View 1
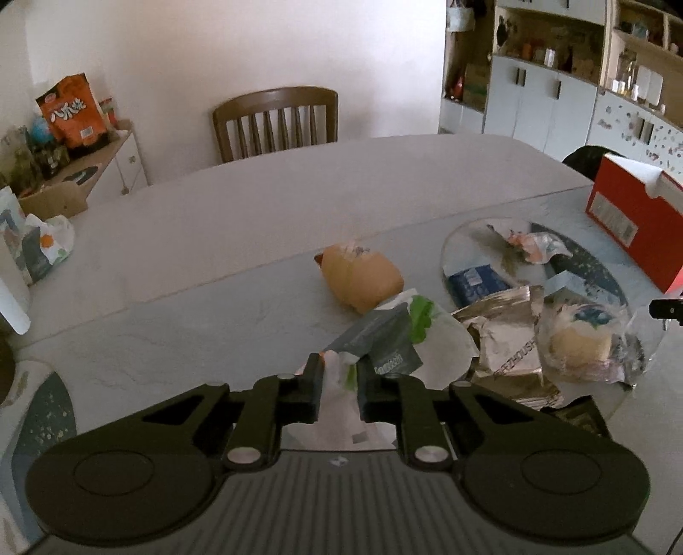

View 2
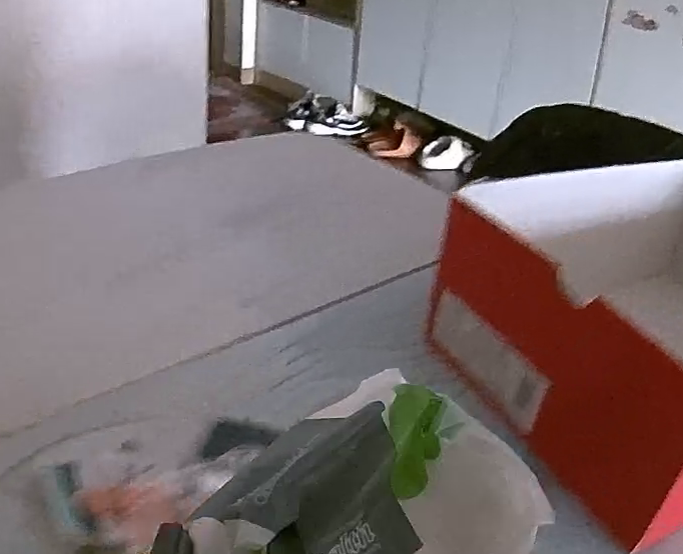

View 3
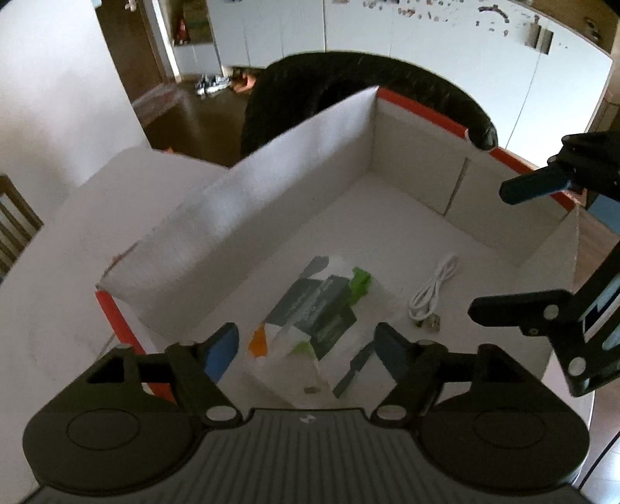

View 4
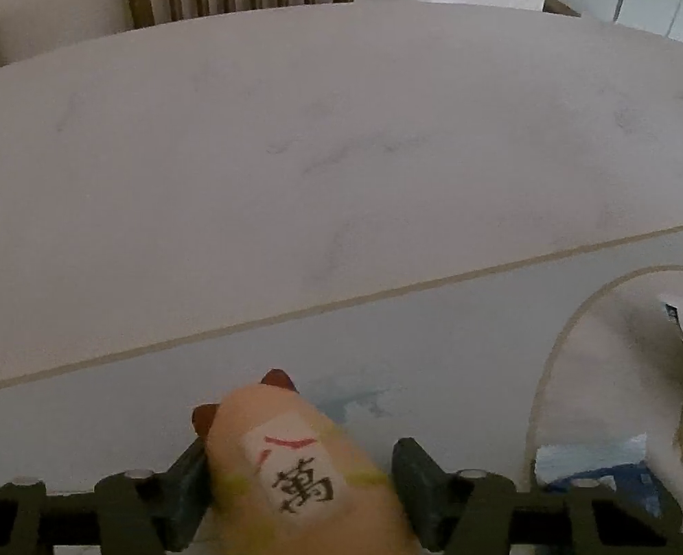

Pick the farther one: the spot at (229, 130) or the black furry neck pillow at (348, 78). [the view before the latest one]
Between the spot at (229, 130) and the black furry neck pillow at (348, 78), the one lying at greater depth is the spot at (229, 130).
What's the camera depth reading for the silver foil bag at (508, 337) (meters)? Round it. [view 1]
From where the picture was taken, the silver foil bag at (508, 337) is about 0.19 m away.
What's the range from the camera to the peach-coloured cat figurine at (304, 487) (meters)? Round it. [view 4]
From the lens, the peach-coloured cat figurine at (304, 487) is about 0.10 m away.
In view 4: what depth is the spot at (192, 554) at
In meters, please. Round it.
The camera is separated from the spot at (192, 554) by 0.14 m.
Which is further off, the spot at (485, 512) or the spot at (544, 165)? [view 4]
As for the spot at (485, 512) and the spot at (544, 165), the farther away is the spot at (544, 165).
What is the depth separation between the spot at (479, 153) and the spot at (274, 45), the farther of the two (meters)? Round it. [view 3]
With the spot at (479, 153) set to zero depth, the spot at (274, 45) sits at 1.43 m.
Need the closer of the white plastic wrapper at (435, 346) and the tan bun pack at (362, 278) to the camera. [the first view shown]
Of the white plastic wrapper at (435, 346) and the tan bun pack at (362, 278), the lower depth value goes to the white plastic wrapper.
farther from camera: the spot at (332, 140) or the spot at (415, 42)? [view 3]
Of the pair the spot at (332, 140) and the spot at (415, 42), the one farther out is the spot at (415, 42).
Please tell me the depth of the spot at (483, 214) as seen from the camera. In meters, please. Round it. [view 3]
From the lens, the spot at (483, 214) is about 0.23 m away.
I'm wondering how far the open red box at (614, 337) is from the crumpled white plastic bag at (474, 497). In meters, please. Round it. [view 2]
The Euclidean distance from the crumpled white plastic bag at (474, 497) to the open red box at (614, 337) measures 0.21 m.
